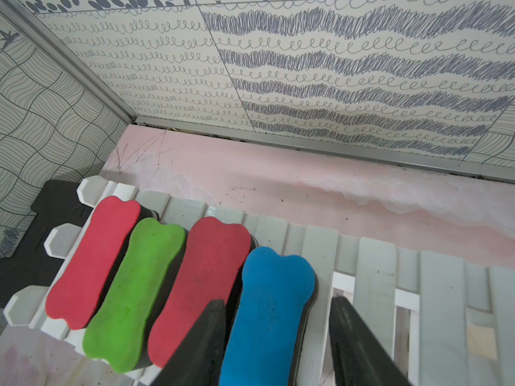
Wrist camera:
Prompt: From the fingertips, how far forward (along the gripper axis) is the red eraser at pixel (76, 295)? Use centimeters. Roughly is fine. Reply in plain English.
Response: In the gripper's forward direction, the gap from the tips to the red eraser at pixel (76, 295) measures 3 cm.

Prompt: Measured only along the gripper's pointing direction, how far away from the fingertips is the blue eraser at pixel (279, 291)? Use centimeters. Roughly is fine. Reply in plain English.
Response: The blue eraser at pixel (279, 291) lies ahead of the gripper tips, along the gripper axis, by 2 cm.

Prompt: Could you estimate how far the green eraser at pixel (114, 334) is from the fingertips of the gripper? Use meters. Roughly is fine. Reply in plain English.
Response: The green eraser at pixel (114, 334) is located 0.09 m from the end effector's fingertips.

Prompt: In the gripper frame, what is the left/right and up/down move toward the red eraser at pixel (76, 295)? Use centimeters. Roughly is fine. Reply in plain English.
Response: To line the gripper up with the red eraser at pixel (76, 295) in its own frame, it should move 12 cm to the left and 3 cm down.

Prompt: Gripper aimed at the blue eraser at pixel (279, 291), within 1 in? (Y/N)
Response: Y

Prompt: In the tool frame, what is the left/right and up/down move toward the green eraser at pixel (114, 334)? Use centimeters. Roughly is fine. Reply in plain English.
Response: The in-plane displacement from the gripper axis to the green eraser at pixel (114, 334) amounts to 8 cm to the left and 4 cm down.

